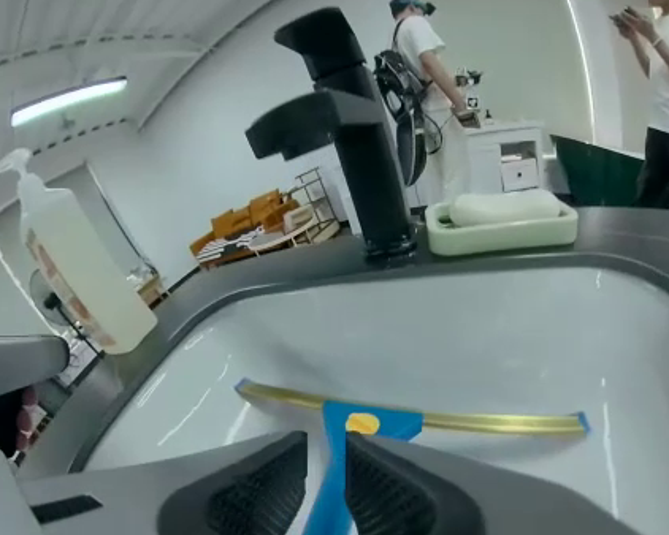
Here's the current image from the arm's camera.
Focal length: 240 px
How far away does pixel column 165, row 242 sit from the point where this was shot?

Approx. 3.78 m.

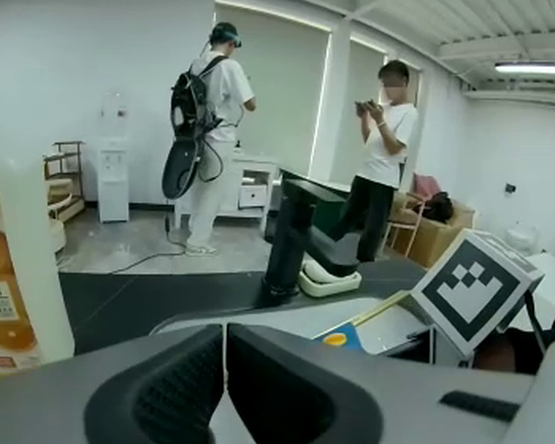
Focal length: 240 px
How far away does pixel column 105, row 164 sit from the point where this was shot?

Approx. 1.90 m.

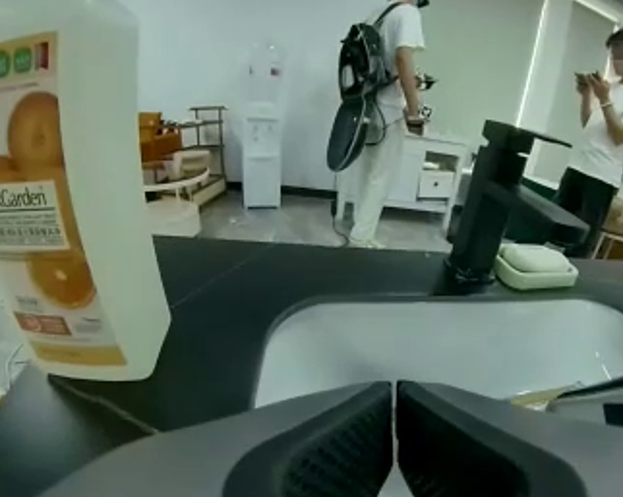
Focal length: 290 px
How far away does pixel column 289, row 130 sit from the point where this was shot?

Approx. 2.73 m.

